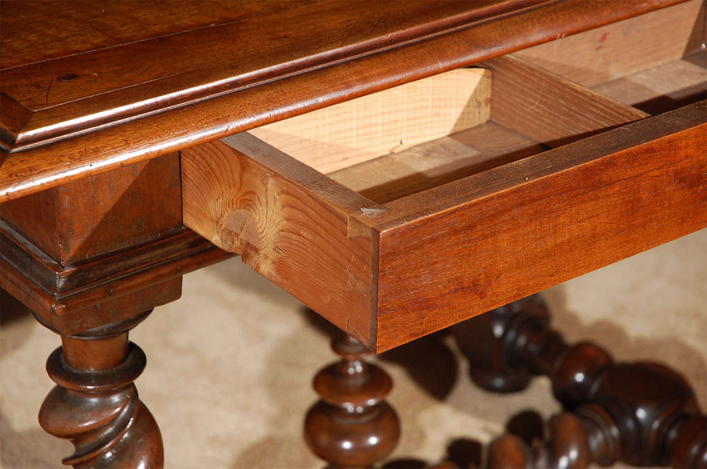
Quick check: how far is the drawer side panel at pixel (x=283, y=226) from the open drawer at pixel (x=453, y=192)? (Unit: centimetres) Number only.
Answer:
13.3
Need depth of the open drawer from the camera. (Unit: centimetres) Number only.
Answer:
103.4
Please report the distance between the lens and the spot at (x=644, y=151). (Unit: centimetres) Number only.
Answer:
110.6
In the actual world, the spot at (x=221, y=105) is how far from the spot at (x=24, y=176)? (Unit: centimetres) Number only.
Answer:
16.5
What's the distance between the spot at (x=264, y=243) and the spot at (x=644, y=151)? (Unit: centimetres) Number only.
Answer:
31.1
